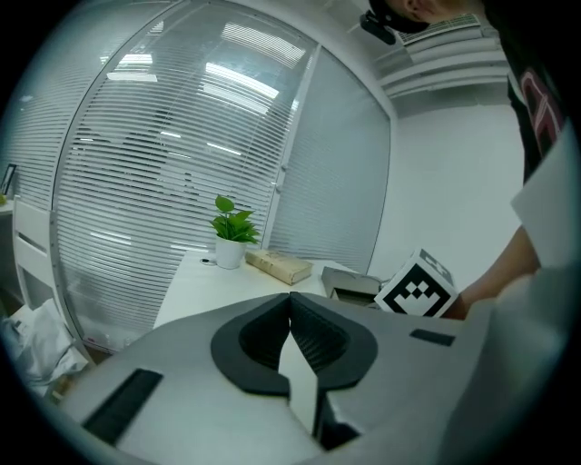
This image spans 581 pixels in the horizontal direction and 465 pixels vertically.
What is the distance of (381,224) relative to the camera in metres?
1.17

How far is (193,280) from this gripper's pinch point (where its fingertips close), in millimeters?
304

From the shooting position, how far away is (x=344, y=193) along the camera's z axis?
840mm

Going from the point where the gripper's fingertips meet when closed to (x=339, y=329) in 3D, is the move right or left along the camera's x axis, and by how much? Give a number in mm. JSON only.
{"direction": "right", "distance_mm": 17}

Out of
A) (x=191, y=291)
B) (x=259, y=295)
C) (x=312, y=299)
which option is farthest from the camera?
(x=259, y=295)

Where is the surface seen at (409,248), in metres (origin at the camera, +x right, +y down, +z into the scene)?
(1.044, 0.148, 0.973)

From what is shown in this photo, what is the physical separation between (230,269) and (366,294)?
414 mm

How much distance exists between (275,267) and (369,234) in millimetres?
1000

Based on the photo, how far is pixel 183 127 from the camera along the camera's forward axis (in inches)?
14.18

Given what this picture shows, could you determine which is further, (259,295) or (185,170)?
(185,170)

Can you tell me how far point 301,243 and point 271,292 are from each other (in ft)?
1.40

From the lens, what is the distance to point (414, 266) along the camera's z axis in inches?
3.92

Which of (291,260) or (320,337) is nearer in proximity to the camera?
(320,337)

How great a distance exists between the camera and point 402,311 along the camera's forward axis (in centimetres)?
9.6

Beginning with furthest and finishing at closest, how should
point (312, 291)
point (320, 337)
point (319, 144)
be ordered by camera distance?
point (319, 144) → point (312, 291) → point (320, 337)

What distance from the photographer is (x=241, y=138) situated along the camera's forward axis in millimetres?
479

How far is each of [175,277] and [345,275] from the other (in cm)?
50.7

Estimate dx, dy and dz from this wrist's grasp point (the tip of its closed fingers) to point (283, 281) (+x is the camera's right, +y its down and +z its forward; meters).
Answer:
(-0.030, 0.106, 0.305)

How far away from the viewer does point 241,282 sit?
34.4 centimetres

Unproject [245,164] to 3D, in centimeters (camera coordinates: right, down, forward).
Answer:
(-18.4, -27.4, 51.4)

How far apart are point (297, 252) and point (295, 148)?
1.771 feet

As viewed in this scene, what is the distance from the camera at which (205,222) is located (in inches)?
18.74

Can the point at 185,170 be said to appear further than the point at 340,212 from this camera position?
No

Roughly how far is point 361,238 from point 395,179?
736 mm

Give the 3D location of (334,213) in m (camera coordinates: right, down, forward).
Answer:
(0.272, -0.110, 0.823)

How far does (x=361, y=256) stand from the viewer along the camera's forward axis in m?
1.10

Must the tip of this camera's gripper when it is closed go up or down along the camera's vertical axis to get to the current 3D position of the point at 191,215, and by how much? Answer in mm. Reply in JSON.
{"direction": "up", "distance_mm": 113}
